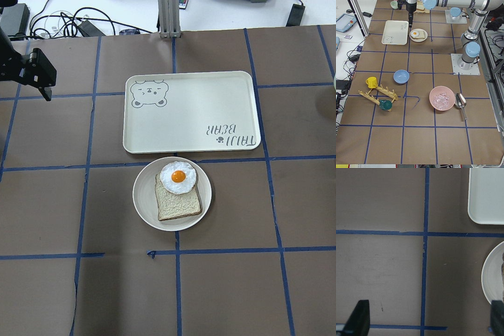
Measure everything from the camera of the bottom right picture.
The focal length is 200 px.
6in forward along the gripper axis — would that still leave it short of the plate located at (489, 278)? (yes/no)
yes
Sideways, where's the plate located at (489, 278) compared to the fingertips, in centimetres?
17.0cm right
